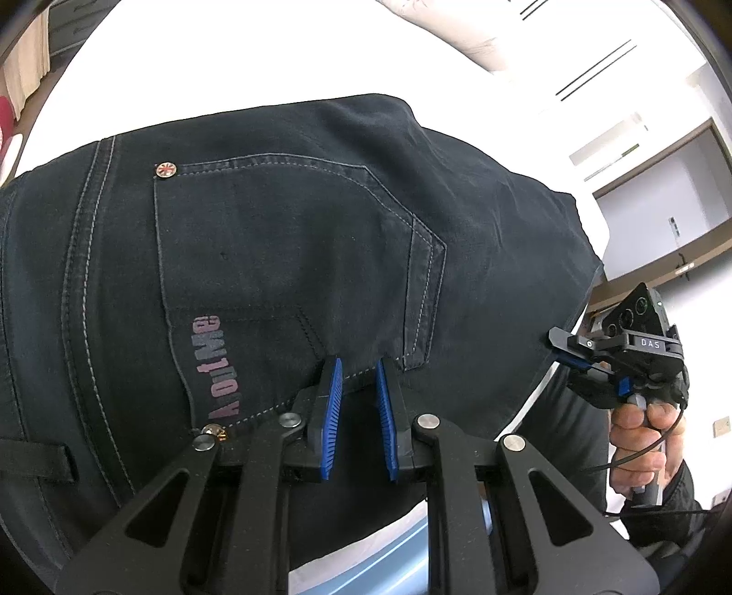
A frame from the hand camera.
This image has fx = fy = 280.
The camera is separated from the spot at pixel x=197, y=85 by 7.8 in.
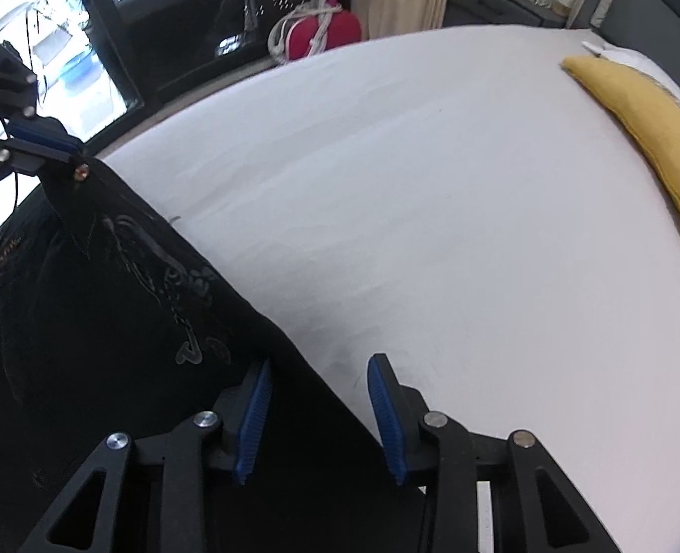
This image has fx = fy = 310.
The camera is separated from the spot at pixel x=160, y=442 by 2.6 in.
